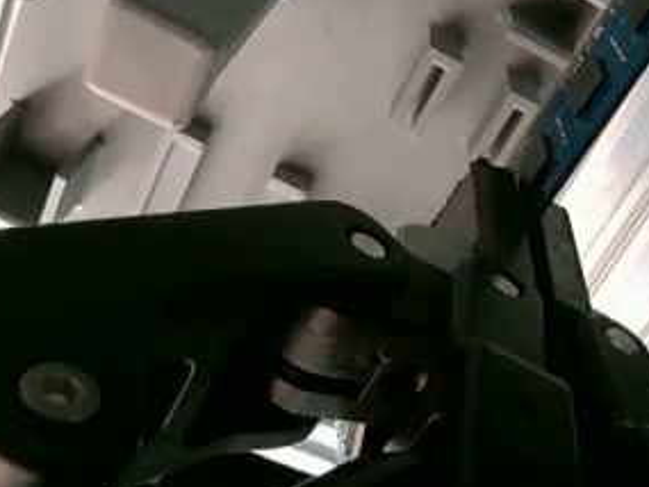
For my depth test, please say which of pixel (x=247, y=431) and pixel (x=55, y=42) is the farther object. Answer: pixel (x=55, y=42)
camera distance: pixel (x=408, y=317) less than pixel (x=26, y=58)? (Y/N) Answer: Y
From pixel (x=247, y=431), how far is pixel (x=335, y=28)? Round it. Answer: around 0.28 m
I want to know how far pixel (x=388, y=221) is from the camera. Round it. Answer: around 0.41 m
Camera distance of pixel (x=344, y=1)? Round it. Answer: around 0.36 m
please estimate depth for pixel (x=335, y=28)
Round it. Answer: around 0.37 m
